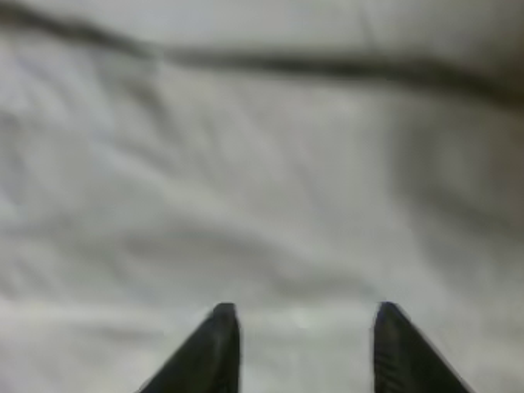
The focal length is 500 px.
Moving straight along its axis, the tool tip reaches the level of the fabric seen at 90,178 after 0.120 meters.
Measured left/right from the fingertips, the fabric seen at 90,178 sits 0.094 meters left.
